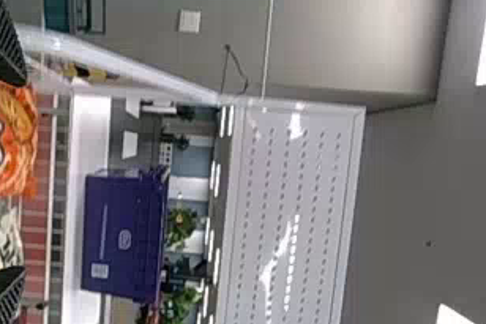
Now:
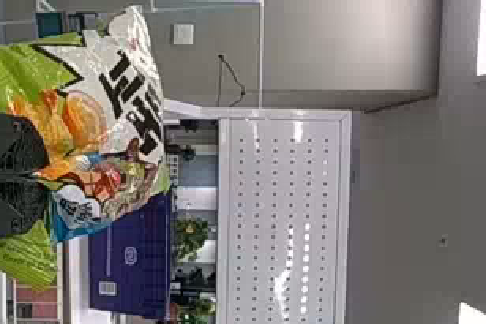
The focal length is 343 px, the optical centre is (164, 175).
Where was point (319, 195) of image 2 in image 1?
[327, 189]
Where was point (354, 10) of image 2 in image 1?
[362, 9]
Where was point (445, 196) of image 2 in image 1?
[435, 201]
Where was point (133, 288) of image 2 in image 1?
[125, 272]
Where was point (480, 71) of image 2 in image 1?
[480, 81]
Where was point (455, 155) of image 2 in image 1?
[448, 162]
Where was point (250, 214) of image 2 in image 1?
[257, 204]
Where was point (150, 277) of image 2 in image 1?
[143, 263]
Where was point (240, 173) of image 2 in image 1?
[251, 162]
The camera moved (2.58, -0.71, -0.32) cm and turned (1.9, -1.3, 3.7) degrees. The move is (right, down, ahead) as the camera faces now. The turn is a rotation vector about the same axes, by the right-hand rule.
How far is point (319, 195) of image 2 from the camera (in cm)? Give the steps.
In image 1: (327, 189)
Lens distortion: small
Without the rotation = (327, 189) rotated by (-1.9, 1.3, -3.7) degrees = (338, 190)
Parallax in x = 338 - 319 = 19 px
Pixels from centre = 338 - 164 = 174 px
Depth = (focal length * move right - pixels from centre * move ahead) / parallax = (343 * 2.58 - 174 * (-0.32)) / 19 = (884.94 - (-55.68)) / 19 = 940.62 / 19 = 49.5 cm
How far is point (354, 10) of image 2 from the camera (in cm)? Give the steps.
In image 1: (362, 9)
Lens distortion: small
Without the rotation = (362, 9) rotated by (-1.9, 1.3, -3.7) degrees = (358, 8)
Parallax in x = 358 - 354 = 4 px, too small to triangulate
Estimated depth ~ 199.9 cm
